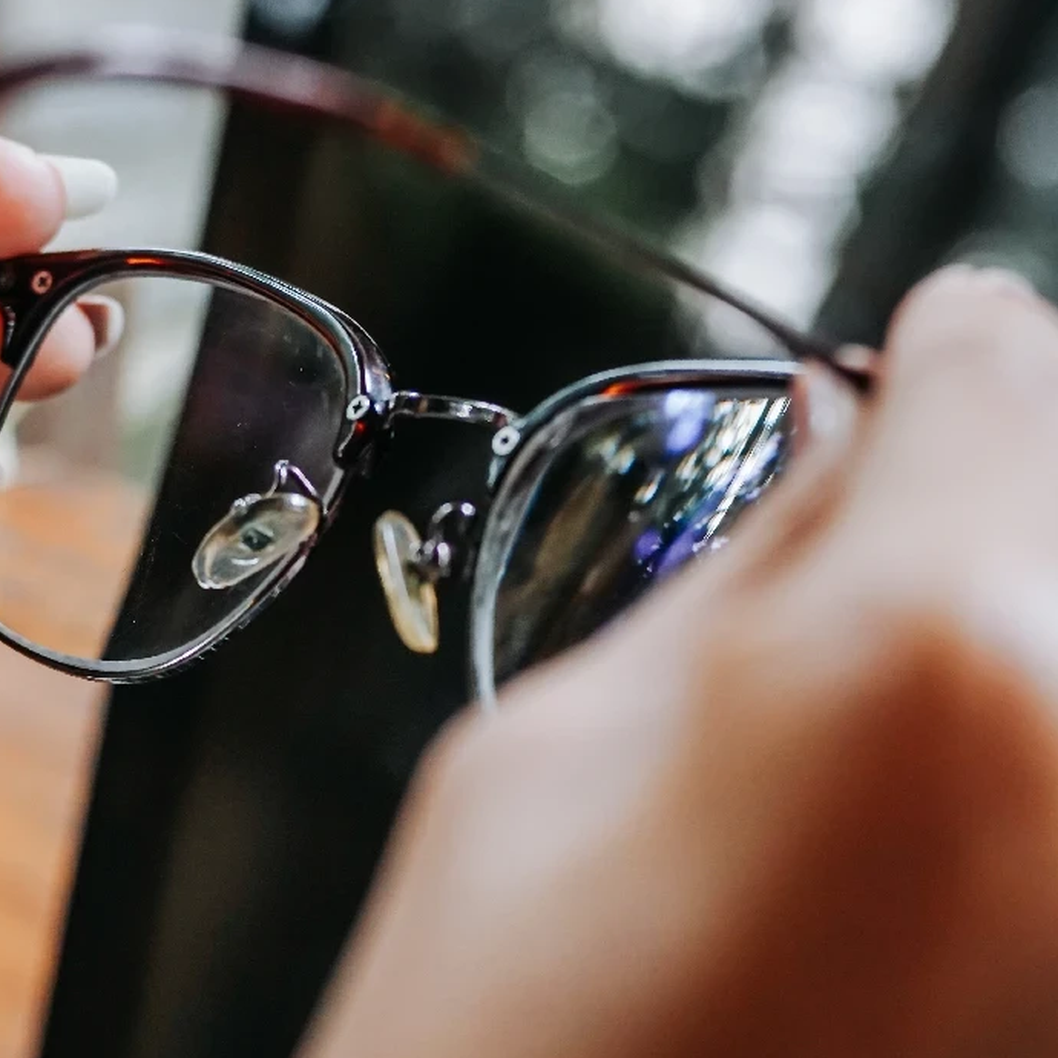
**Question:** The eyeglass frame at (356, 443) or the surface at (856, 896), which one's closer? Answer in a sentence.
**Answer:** From the camera's viewpoint, the closer of the surface at (856, 896) and the eyeglass frame at (356, 443) is the surface at (856, 896).

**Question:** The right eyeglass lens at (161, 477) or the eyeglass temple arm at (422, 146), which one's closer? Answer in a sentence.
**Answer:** From the camera's viewpoint, the closer of the eyeglass temple arm at (422, 146) and the right eyeglass lens at (161, 477) is the eyeglass temple arm.

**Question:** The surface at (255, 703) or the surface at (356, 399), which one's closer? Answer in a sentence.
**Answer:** From the camera's viewpoint, the closer of the surface at (356, 399) and the surface at (255, 703) is the surface at (356, 399).

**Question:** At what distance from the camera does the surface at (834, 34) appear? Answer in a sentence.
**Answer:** Measured from the camera, the surface at (834, 34) is 8.2 in away.

